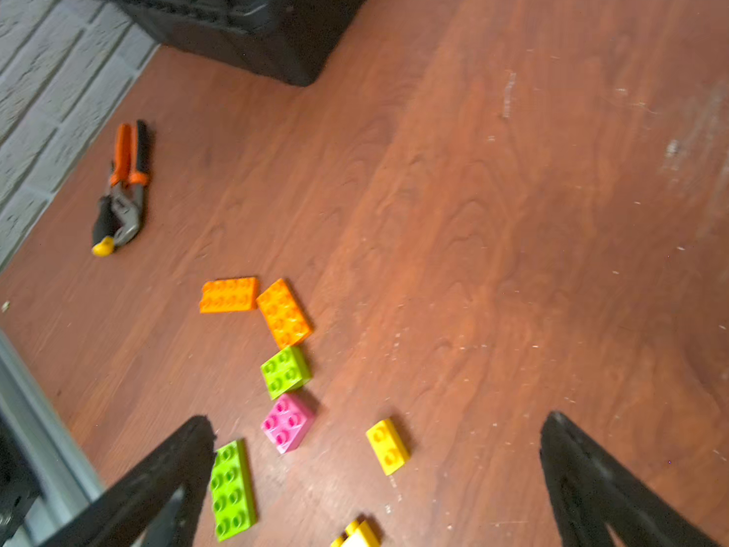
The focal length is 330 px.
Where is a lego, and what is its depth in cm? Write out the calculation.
Location: (288, 422)
Endpoints: (270, 412), (305, 434)
Size in the image = √((305 - 270)² + (434 - 412)²) = 41 px
Real size ≈ 3.8 cm
Distance = focal length × real size / size in the image = 330 × 3.8 / 41 = 30.6 cm
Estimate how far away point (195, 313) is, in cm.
38.1
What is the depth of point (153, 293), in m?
0.412
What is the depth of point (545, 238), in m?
0.286
